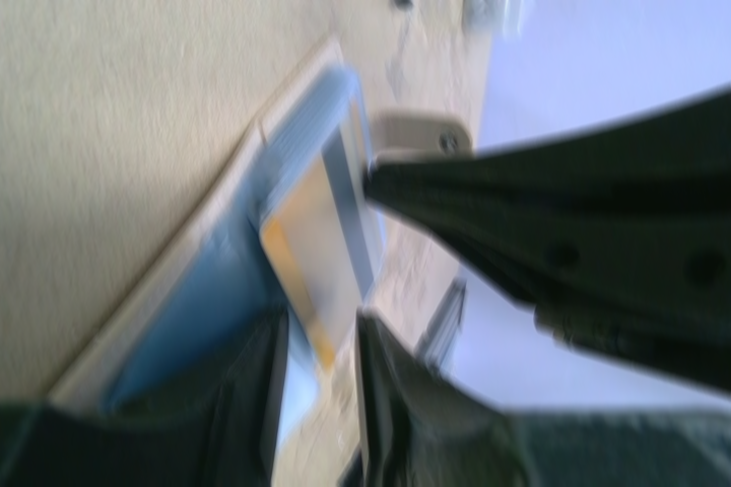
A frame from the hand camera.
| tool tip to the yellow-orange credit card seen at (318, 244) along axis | 2 cm |
